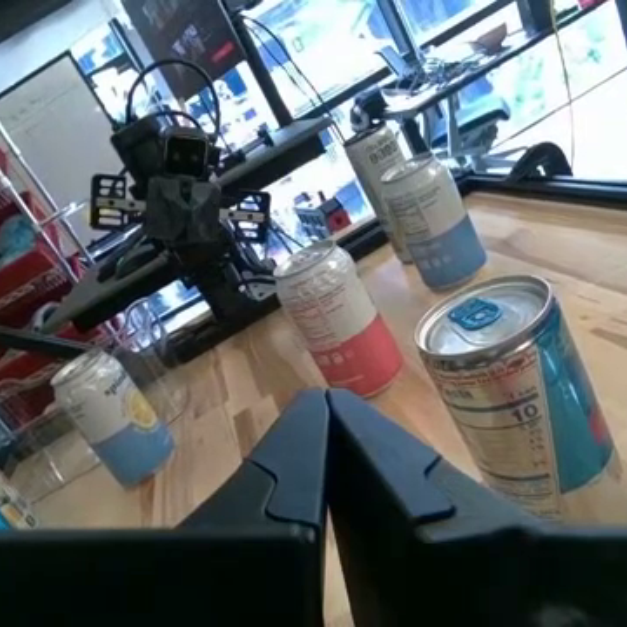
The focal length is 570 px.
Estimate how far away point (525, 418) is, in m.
0.20
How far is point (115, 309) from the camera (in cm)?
125.5
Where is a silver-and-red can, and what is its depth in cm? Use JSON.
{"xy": [373, 148], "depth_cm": 60.9}
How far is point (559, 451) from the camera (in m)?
0.20
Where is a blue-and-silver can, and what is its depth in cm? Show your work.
Location: (500, 357)
Edge pixels: (460, 432), (589, 380)
Apparent size = √((589 - 460)² + (432 - 380)²) = 139 px
Physical size ≈ 4.9 cm
Distance from the camera = focal length · physical size / apparent size = 570 · 4.9 / 139 = 20.1 cm
